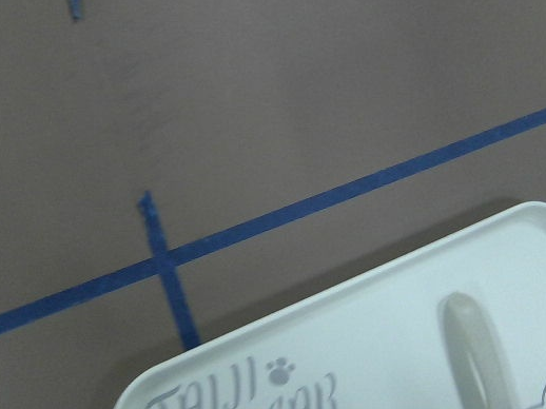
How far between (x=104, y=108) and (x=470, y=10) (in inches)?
9.67

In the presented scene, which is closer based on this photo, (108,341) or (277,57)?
(108,341)

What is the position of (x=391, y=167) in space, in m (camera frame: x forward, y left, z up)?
(0.308, -0.075, 0.024)

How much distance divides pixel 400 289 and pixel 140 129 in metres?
0.181

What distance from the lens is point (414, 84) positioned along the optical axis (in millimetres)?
316

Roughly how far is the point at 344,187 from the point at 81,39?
0.564 feet

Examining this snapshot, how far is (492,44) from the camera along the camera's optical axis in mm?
331

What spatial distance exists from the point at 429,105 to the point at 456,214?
7.2 cm

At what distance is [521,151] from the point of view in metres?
0.329

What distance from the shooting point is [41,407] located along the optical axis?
25.5cm

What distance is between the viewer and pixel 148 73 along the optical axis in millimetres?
280

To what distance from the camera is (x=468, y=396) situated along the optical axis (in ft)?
0.996

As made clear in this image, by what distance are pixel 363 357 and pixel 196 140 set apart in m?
0.161

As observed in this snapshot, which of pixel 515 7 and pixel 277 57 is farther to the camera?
pixel 515 7

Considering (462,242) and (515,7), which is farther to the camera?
(515,7)

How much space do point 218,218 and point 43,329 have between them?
109 millimetres

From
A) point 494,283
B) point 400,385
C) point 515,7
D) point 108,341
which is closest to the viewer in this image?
point 108,341

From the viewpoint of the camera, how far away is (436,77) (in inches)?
12.59

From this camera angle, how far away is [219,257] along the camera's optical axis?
28.0cm

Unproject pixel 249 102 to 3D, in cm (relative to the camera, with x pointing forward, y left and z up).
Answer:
(29.1, 1.4, 6.0)

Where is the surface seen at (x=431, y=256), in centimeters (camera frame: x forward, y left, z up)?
(30.7, -10.0, -3.3)

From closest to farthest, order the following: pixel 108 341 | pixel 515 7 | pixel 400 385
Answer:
1. pixel 108 341
2. pixel 400 385
3. pixel 515 7

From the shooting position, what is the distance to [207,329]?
10.84 inches
